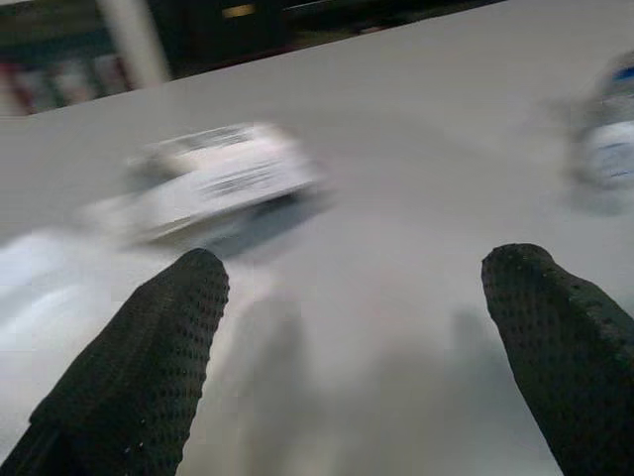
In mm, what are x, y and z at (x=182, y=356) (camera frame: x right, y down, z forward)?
(-25, 21, 72)

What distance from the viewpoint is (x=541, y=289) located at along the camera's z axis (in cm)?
7.7

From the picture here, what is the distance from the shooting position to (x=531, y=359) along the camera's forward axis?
79 millimetres

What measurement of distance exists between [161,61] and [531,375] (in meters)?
1.001

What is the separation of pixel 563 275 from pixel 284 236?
14.8 cm

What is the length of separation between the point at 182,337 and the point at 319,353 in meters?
0.079

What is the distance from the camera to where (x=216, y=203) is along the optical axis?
214 mm

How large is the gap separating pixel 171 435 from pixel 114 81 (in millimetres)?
1009

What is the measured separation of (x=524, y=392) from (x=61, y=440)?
81 mm

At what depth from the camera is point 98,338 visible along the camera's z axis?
0.064m

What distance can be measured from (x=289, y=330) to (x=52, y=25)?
98.4 centimetres

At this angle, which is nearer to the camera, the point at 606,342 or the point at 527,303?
the point at 606,342

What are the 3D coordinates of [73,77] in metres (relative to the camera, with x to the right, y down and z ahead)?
(-0.523, -0.341, 0.846)

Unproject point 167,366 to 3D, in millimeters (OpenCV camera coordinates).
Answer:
(-25, 21, 67)

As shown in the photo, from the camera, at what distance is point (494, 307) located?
96 mm

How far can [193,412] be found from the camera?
7.7cm

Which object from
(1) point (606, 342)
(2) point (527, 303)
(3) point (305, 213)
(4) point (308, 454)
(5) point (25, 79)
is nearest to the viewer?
(1) point (606, 342)

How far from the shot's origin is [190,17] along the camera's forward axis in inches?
34.60

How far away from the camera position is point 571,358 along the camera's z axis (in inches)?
2.65

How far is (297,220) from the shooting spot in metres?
0.221

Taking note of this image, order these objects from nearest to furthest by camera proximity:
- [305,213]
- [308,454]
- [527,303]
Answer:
[527,303] < [308,454] < [305,213]

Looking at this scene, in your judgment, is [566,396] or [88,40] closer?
[566,396]

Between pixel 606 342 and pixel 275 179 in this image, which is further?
pixel 275 179
